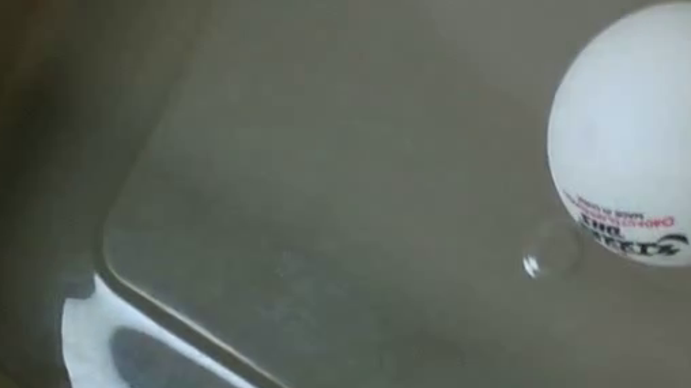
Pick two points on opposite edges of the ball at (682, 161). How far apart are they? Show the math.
True size: about 3.7 cm
Endpoints: (682, 2), (682, 264)
Apparent size = 264 - 2 = 262 px
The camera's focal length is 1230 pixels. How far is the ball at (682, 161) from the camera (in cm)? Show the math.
Distance = focal length * true size / apparent size = 1230 * 3.7 / 262 = 17.4 cm
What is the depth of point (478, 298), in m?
0.217
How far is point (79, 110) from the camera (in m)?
0.250
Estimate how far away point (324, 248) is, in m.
0.228
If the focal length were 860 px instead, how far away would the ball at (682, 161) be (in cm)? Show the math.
Distance = focal length * true size / apparent size = 860 * 3.7 / 262 = 12.1 cm
